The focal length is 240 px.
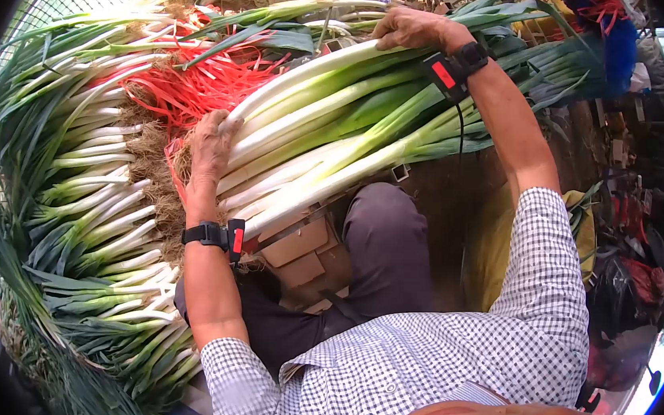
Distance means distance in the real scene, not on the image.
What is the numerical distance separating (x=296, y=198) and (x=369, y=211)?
0.131 meters

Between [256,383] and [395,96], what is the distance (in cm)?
49.7

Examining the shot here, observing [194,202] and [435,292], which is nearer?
[194,202]

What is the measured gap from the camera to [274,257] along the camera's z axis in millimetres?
765

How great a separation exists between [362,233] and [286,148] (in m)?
0.215

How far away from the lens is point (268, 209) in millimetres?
429

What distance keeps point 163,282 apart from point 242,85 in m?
0.720

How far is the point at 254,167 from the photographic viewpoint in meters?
0.455

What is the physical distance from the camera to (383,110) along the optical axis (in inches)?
16.73

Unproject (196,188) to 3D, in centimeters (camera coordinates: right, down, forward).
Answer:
(-21.4, -2.8, 34.2)

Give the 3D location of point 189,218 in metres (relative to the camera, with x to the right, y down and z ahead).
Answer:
(-0.224, 0.020, 0.337)

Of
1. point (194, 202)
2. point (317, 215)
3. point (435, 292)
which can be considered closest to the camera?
point (194, 202)

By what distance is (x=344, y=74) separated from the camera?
394 millimetres

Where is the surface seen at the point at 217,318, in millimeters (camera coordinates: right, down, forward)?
(-159, 155, 287)

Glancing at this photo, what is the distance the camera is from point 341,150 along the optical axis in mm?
413

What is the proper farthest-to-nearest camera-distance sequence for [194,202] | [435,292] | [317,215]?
[435,292] → [317,215] → [194,202]

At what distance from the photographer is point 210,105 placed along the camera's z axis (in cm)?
70.4

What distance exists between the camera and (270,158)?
0.451m

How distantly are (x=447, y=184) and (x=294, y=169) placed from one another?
25.79 inches

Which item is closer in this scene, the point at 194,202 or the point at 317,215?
the point at 194,202

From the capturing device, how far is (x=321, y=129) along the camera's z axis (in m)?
0.440

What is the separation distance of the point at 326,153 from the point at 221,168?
7.31 inches
